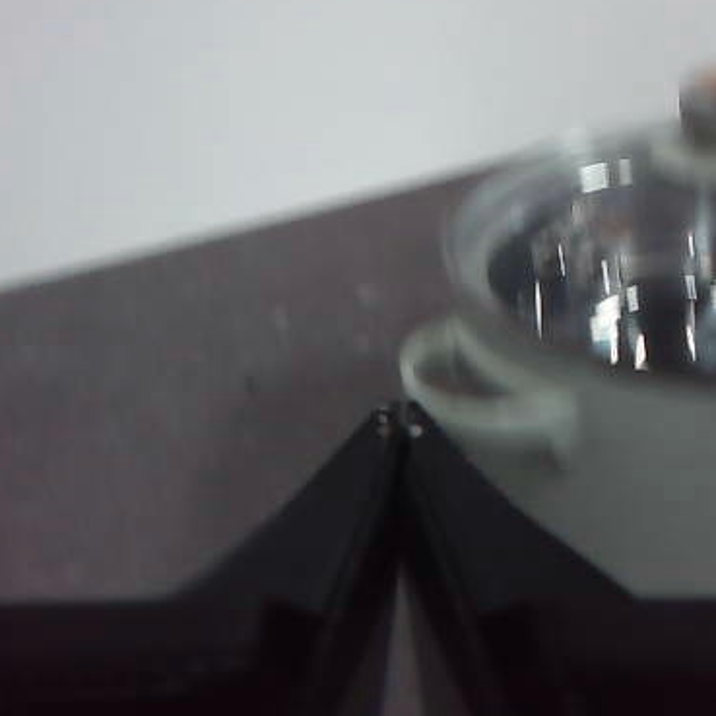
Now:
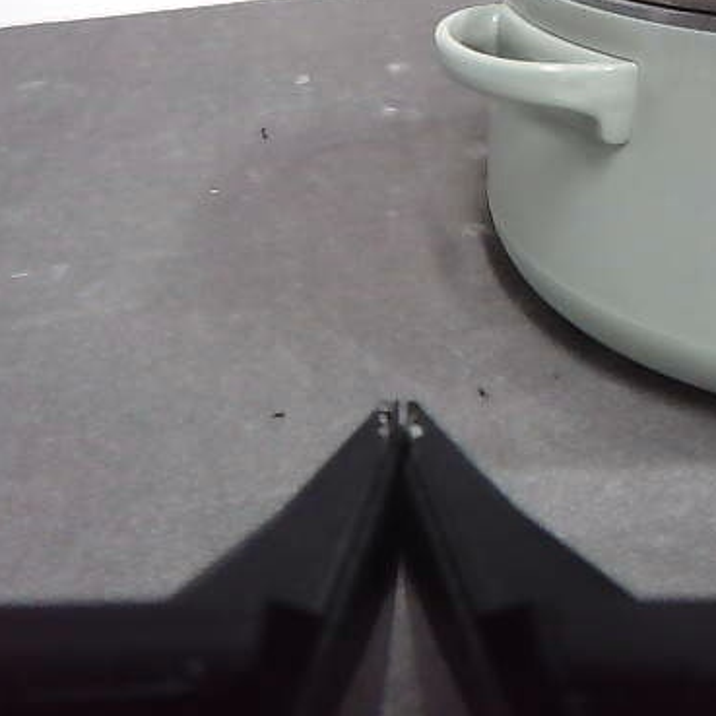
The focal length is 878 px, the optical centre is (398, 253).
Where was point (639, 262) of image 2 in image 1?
[608, 557]
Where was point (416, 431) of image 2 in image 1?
on the gripper
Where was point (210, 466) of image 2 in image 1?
out of view
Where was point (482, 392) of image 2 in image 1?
hidden
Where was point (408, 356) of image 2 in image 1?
hidden
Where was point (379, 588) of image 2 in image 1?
on the gripper
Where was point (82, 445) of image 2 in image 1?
out of view
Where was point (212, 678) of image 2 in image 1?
on the gripper
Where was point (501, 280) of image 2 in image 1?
hidden
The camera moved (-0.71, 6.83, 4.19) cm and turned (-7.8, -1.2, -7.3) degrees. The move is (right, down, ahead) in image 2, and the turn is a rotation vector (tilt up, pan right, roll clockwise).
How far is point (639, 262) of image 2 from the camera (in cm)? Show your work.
Same point in image 1: (608, 557)
Lens distortion: small
Corrected for the turn = (608, 557) rotated by (7.8, 1.2, 7.3) degrees = (587, 454)
Disparity in y = 454 − 262 = 192 px
Pixels from centre = 454 − 253 = 201 px
Depth = (focal length × move down − pixels from centre × move ahead) ÷ disparity = (878 × 6.83 − 201 × 4.19) ÷ 192 = (5996.74 − 842.19) ÷ 192 = 5154.55 ÷ 192 = 26.8 cm
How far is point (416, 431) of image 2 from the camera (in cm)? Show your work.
Same point in image 1: it moves with the camera, so can't triangulate
Depth by eye ≈ 11.9 cm
